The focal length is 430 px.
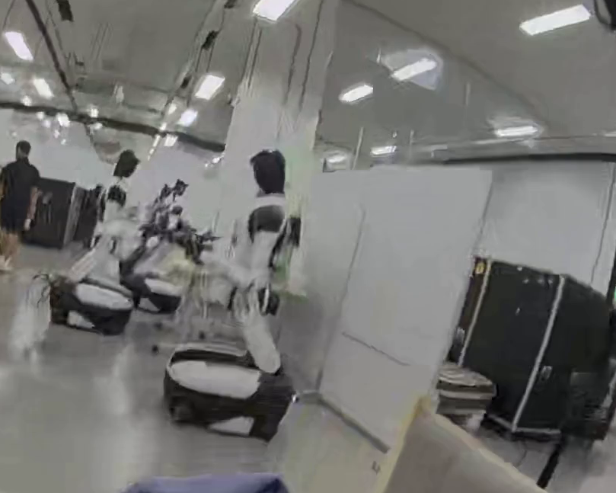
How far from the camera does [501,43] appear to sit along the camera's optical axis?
19.802 ft

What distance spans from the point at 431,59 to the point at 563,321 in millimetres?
5386

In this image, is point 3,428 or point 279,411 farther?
point 279,411

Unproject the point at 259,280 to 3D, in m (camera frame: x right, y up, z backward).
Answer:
(-0.243, -0.168, -2.165)

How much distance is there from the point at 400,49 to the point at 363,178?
4.815m

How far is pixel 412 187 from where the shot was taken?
2826mm

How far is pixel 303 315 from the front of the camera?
11.669 ft

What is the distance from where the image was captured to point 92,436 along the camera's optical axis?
1.686 m

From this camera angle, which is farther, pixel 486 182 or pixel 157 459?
pixel 486 182

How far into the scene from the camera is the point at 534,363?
3.381m

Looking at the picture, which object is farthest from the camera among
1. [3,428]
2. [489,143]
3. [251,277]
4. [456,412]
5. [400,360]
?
[489,143]

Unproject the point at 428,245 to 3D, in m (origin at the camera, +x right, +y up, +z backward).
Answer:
(0.735, 0.019, -2.611)

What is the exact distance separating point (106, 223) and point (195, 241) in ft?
5.384

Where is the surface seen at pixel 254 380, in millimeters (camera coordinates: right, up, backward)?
(-268, -707, -2200)

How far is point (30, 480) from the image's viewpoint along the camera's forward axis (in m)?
1.196

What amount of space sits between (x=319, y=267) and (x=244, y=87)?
339.8cm

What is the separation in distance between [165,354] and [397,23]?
243.85 inches

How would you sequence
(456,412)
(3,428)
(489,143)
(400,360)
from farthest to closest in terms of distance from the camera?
1. (489,143)
2. (456,412)
3. (400,360)
4. (3,428)

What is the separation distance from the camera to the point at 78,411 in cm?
186.6

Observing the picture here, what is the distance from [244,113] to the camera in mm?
5730

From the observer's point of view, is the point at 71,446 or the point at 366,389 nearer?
the point at 71,446

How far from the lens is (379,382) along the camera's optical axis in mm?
2670

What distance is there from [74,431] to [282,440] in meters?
1.176
